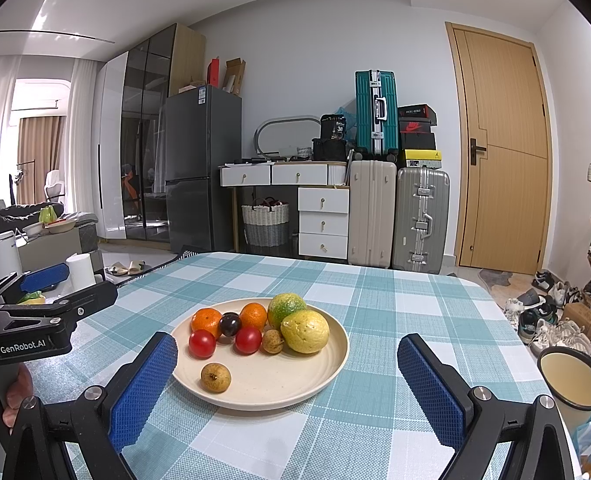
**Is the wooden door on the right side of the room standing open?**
No, the wooden door is closed.

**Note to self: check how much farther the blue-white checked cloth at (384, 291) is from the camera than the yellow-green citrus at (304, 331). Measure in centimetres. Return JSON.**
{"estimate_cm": 17.3}

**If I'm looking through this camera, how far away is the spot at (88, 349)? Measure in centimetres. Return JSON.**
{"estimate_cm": 22.5}

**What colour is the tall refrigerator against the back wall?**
Dark grey

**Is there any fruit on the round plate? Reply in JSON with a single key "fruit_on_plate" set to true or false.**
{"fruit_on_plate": true}

